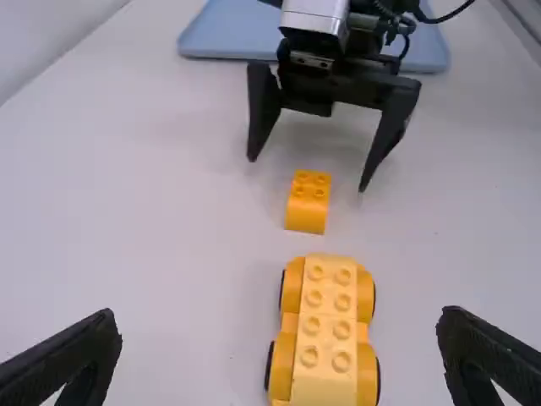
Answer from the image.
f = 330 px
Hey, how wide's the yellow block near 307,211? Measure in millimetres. 31 mm.
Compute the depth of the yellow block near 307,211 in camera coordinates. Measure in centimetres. 25.6 cm.
